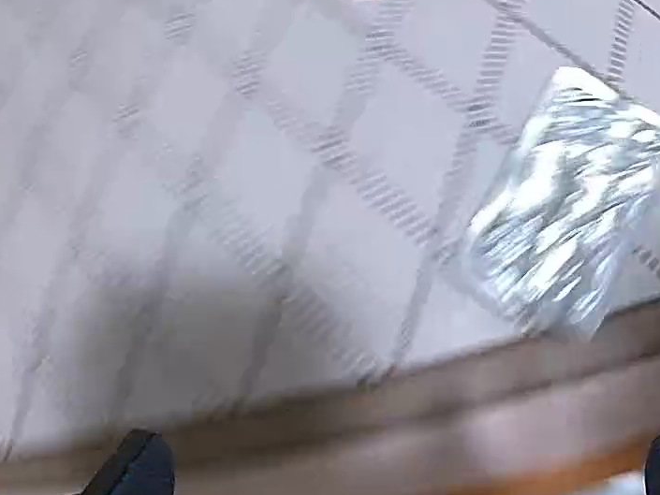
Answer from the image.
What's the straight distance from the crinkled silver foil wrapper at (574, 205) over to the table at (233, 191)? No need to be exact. Straight-line distance, the crinkled silver foil wrapper at (574, 205) to the table at (233, 191): 15 centimeters.
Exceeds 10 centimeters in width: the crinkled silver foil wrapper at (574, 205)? no
